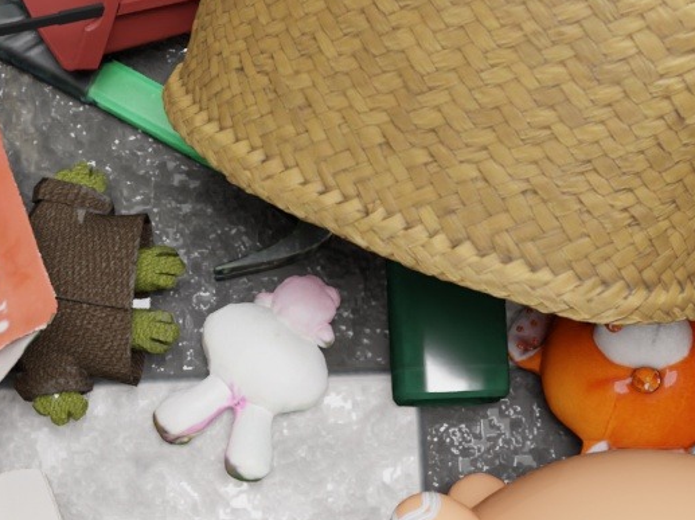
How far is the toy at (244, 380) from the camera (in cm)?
67.4
